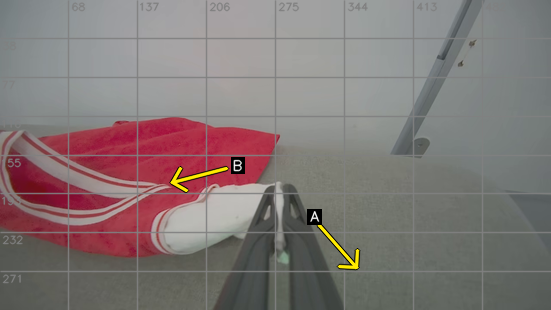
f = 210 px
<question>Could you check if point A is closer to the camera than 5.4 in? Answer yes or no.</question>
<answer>No.</answer>
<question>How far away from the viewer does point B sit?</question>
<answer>11.7 in.</answer>
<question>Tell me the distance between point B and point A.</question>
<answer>9.9 in.</answer>
